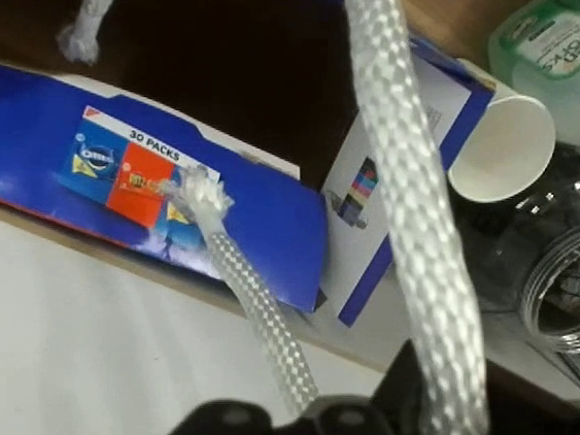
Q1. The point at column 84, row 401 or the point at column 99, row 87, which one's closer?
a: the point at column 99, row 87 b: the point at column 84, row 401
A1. b: the point at column 84, row 401

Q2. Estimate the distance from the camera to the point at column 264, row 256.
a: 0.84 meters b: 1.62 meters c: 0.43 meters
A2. c: 0.43 meters

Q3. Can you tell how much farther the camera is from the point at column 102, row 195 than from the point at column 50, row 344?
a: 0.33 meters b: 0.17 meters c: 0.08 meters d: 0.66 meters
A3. c: 0.08 meters

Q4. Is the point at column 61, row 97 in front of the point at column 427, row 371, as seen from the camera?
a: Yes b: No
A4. b: No

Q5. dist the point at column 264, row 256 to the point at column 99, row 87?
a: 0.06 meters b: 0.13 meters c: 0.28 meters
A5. b: 0.13 meters

